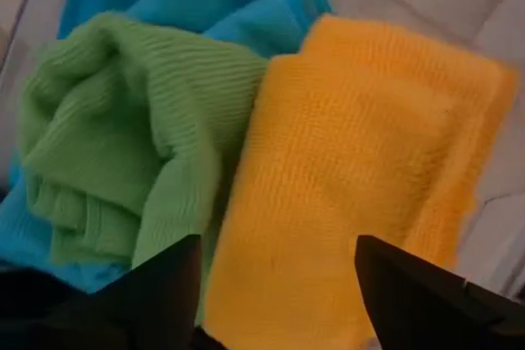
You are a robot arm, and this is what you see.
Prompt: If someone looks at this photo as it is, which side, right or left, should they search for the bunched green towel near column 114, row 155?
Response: left

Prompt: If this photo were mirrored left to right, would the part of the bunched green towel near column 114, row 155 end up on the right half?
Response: yes

